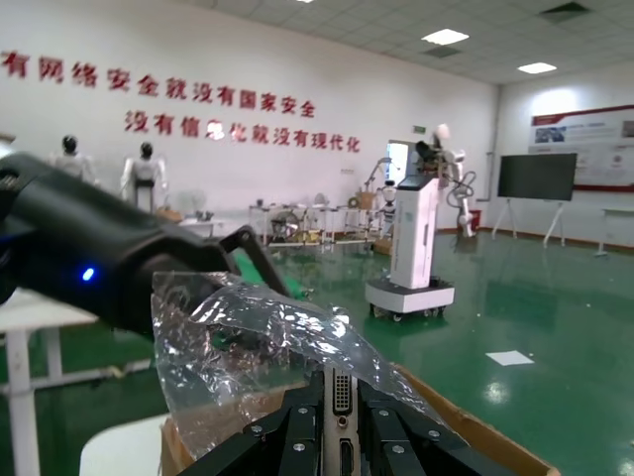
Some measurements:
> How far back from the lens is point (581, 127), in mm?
7162 mm
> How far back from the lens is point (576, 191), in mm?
7261 mm
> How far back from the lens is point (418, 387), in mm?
513 mm
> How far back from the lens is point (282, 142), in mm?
6472 mm
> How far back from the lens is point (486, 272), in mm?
5406 mm
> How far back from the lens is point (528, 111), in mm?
7871 mm
